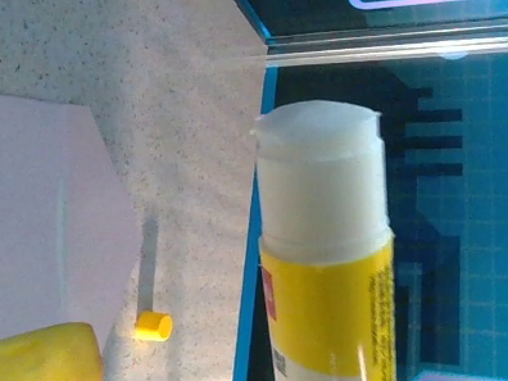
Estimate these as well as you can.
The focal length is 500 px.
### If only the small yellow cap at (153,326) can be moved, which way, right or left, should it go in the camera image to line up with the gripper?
right

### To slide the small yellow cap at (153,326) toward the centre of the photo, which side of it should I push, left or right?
left

